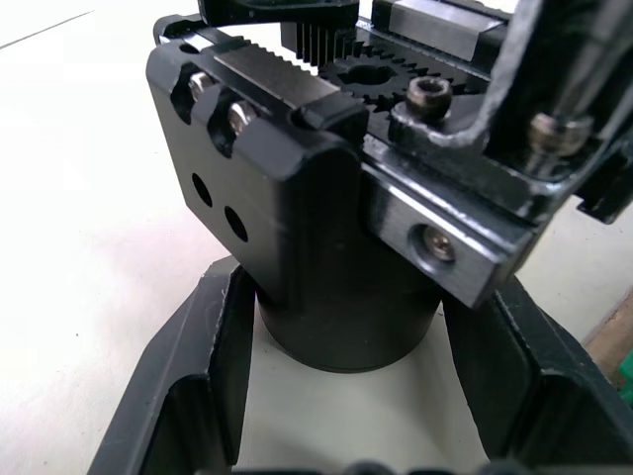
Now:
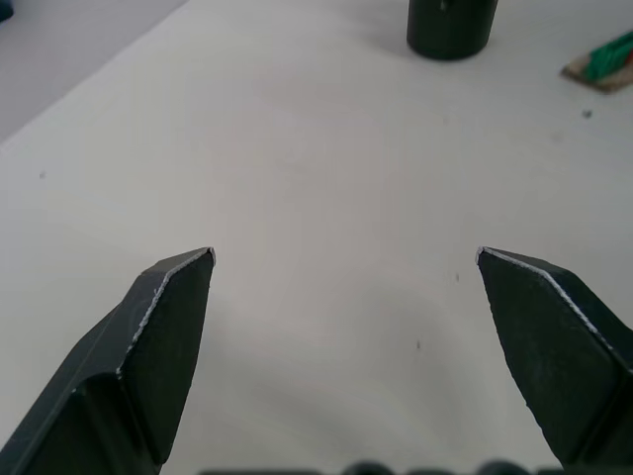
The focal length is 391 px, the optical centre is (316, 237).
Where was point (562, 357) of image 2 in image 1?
on the gripper
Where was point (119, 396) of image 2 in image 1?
on the gripper
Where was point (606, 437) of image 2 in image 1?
on the gripper
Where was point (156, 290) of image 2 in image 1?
on the gripper
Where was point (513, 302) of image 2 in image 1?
on the gripper
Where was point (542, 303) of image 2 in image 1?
on the gripper
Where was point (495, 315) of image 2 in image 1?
on the gripper
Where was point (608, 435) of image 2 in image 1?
on the gripper
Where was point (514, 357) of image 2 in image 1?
on the gripper
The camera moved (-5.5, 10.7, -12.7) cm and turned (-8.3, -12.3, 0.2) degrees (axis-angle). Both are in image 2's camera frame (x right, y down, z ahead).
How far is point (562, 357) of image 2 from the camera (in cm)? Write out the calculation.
Match in image 1: it moves with the camera, so can't triangulate
Depth ≈ 6.9 cm
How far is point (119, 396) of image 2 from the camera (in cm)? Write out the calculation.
Match in image 1: it moves with the camera, so can't triangulate
Depth ≈ 5.7 cm
